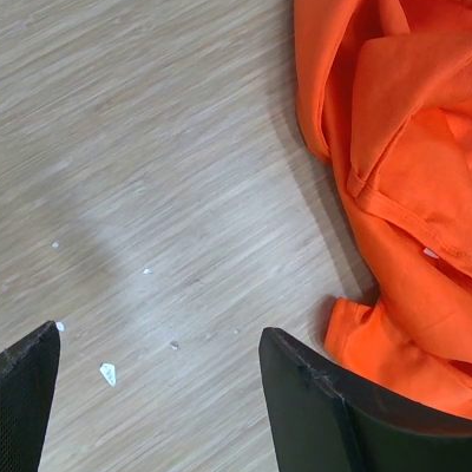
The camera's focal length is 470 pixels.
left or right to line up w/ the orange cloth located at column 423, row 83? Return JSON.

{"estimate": "right"}

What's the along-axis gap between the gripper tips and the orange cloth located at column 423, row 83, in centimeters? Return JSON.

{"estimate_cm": 15.9}

